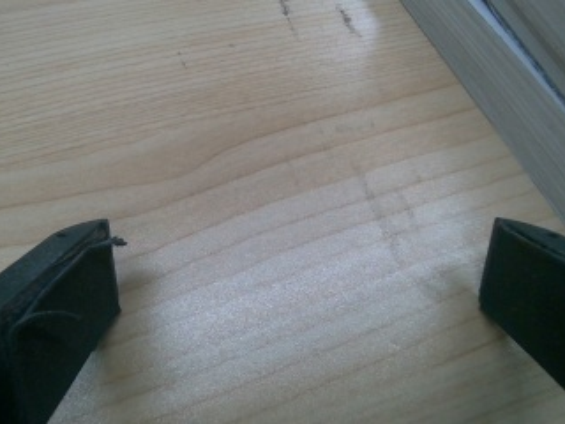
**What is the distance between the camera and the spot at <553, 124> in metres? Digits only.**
0.107

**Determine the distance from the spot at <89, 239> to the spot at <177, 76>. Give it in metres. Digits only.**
0.076

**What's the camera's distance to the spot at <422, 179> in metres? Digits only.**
0.116

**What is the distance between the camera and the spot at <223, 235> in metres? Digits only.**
0.105

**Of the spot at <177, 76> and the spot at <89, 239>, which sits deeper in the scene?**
spot at <177, 76>

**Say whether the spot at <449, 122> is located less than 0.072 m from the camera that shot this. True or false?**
False

